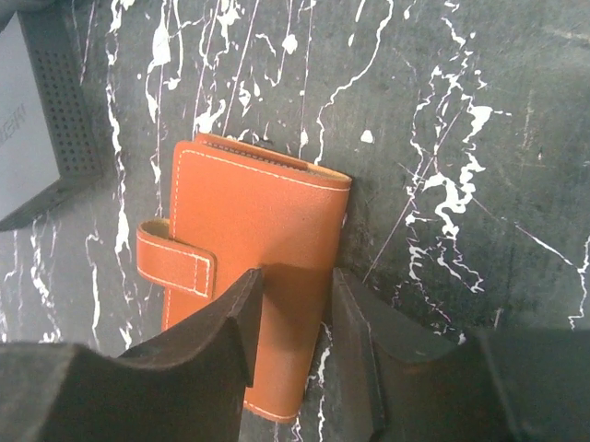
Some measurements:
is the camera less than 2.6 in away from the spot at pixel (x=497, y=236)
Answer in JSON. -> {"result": false}
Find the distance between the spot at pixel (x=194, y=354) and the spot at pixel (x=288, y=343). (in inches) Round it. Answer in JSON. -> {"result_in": 4}
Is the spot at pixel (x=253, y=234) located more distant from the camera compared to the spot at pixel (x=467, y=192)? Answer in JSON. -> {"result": true}
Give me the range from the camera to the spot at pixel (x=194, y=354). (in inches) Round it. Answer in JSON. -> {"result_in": 3}
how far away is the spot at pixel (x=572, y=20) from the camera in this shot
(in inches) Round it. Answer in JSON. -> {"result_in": 4}
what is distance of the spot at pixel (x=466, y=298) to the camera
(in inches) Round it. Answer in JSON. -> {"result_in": 5}
